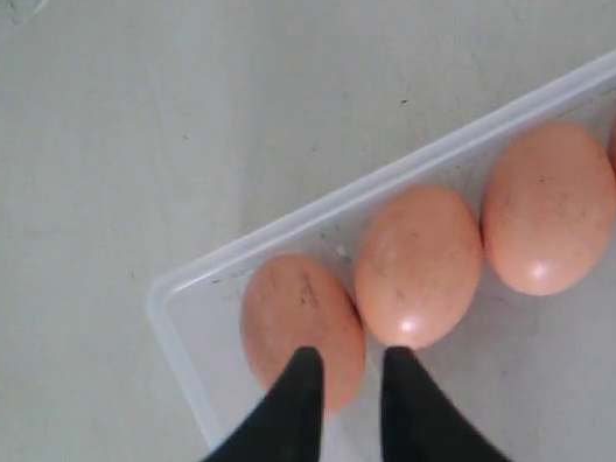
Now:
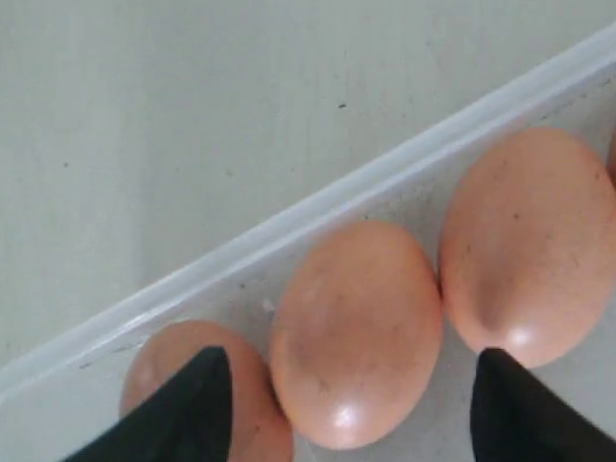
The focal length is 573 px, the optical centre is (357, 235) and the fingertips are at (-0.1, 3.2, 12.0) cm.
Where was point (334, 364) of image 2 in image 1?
[408, 281]
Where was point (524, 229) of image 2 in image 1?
[547, 190]
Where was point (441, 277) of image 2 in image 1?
[482, 225]
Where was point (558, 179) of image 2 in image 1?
[572, 157]
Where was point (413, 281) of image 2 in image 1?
[462, 227]
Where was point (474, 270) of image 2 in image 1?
[510, 217]
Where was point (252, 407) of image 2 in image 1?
[341, 314]
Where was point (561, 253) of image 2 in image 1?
[573, 209]
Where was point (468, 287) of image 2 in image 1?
[505, 230]
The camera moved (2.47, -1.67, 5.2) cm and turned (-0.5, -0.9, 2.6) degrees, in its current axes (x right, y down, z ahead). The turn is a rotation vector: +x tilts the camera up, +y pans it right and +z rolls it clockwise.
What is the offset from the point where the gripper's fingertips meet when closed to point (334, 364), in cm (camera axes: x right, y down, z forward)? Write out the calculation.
In image 1: (408, 281)
Lens distortion: small
Without the rotation = (408, 281) rotated by (0.5, 0.9, -2.6) degrees = (419, 273)
Disparity in y = 273 - 364 = -91 px
Pixels from centre = 273 - 235 = 38 px
Depth = (focal length * move down - pixels from centre * move ahead) / disparity = (573 * (-1.67) - 38 * 5.2) / (-91) = (-956.91 - 197.6) / (-91) = -1154.51 / (-91) = 12.7 cm
Right of the camera = (x - centre x) * depth / focal length = (334 - 357) * 12.7 / 573 = -0.5 cm
Down from the camera = (y - centre y) * depth / focal length = (364 - 235) * 12.7 / 573 = 2.9 cm
From the fingertips = (right, down, depth) - fingertips = (-0.5, 2.9, 12.7) - (-0.1, 3.2, 12.0) = (-0.4, -0.3, 0.7) cm
Would closing now pinch that exact spot? maybe
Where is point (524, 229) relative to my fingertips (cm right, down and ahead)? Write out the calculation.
In image 1: (547, 190)
Lens distortion: small
Without the rotation = (547, 190) rotated by (0.5, 0.9, -2.6) degrees = (555, 176)
Disparity in y = 176 - 229 = -53 px
Pixels from centre = 176 - 235 = -59 px
Depth = (focal length * move down - pixels from centre * move ahead) / disparity = (573 * (-1.67) - (-59) * 5.2) / (-53) = (-956.91 - (-306.8)) / (-53) = -650.11 / (-53) = 12.3 cm
Right of the camera = (x - centre x) * depth / focal length = (524 - 357) * 12.3 / 573 = 3.6 cm
Down from the camera = (y - centre y) * depth / focal length = (229 - 235) * 12.3 / 573 = -0.1 cm
From the fingertips = (right, down, depth) - fingertips = (3.6, -0.1, 12.3) - (-0.1, 3.2, 12.0) = (3.7, -3.3, 0.3) cm
Would closing now pinch that exact spot? no
